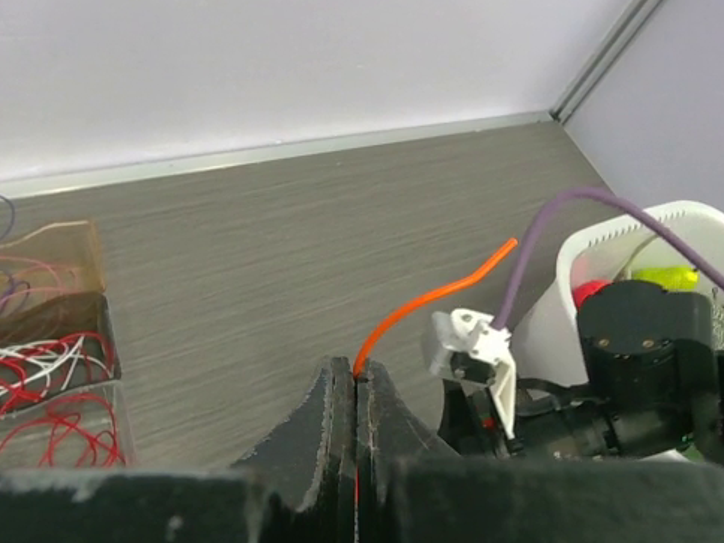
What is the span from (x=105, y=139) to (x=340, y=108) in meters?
0.289

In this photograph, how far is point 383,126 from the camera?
0.841m

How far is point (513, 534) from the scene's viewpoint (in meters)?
0.031

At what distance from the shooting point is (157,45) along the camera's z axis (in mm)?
569

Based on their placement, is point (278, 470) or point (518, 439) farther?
point (518, 439)

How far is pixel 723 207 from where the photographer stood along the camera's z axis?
846 millimetres

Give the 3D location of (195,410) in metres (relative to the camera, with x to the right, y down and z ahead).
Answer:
(-0.151, 0.126, 0.528)

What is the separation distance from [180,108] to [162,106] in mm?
20

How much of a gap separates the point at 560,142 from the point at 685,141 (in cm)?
18.2

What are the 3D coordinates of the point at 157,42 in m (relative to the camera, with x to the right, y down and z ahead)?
(-0.194, -0.217, 0.566)

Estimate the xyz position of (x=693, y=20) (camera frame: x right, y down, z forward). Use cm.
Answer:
(46.4, -35.2, 82.7)

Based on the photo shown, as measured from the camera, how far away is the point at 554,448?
1.170 feet

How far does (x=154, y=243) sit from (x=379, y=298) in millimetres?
248

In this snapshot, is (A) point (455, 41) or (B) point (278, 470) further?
(A) point (455, 41)

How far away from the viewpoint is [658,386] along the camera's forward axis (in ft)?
1.062

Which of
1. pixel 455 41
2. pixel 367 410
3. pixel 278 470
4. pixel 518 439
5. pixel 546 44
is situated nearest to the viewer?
pixel 278 470

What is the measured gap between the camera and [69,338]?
484 mm

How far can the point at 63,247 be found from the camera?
20.89 inches

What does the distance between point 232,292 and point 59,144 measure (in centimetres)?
23.4

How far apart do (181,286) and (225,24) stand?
26.2 centimetres

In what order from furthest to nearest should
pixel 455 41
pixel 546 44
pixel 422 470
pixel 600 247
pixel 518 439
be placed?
pixel 546 44 → pixel 455 41 → pixel 600 247 → pixel 518 439 → pixel 422 470

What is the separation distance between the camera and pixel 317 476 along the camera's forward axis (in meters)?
0.072

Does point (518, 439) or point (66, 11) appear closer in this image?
point (518, 439)
